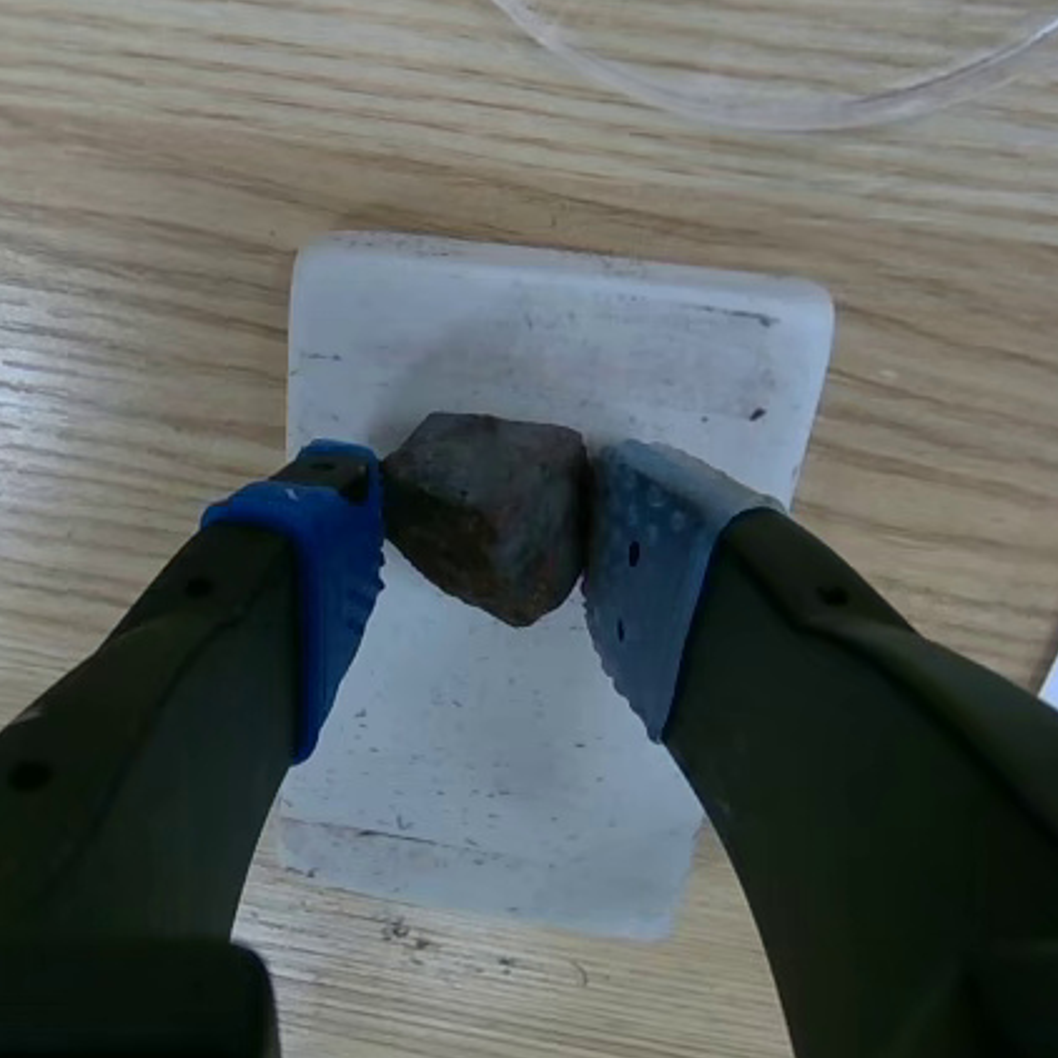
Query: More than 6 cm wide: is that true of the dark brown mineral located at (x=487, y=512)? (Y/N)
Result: N
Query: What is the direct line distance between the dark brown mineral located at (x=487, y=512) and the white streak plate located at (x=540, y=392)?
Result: 1.8 cm
